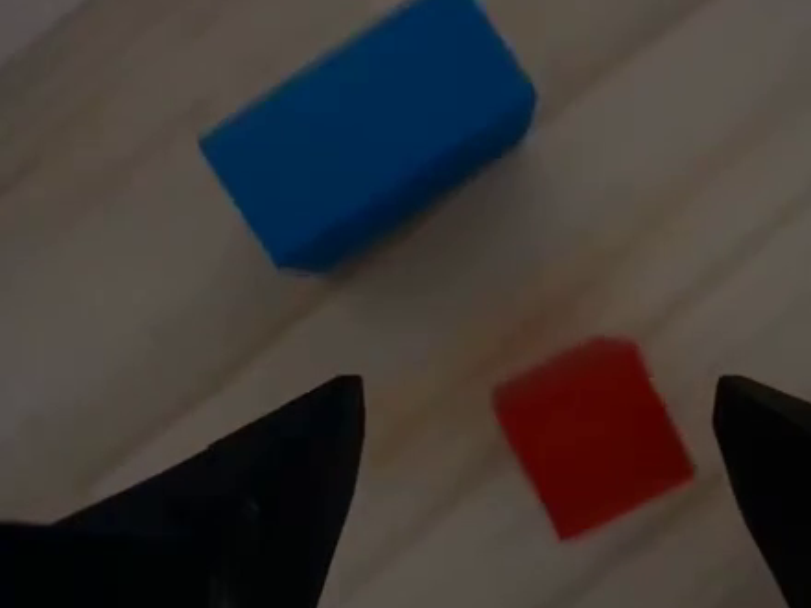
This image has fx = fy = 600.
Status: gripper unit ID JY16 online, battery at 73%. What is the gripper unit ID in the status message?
JY16

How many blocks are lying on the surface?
Two blocks

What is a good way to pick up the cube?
Line the fingers up with two opposite flat sides, then close them gently and lift straight up.

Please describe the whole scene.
A blue rectangular block and a red cube rest on a surface with a wood-like grain. The dark fingers of a gripper reach in from the lower left and right, on either side of the red cube. The picture is dim and slightly blurry.

To grasp the small red cube at column 594, row 433, what opening width is needed? Tell me briefly.
About 2.9 centimetres across.

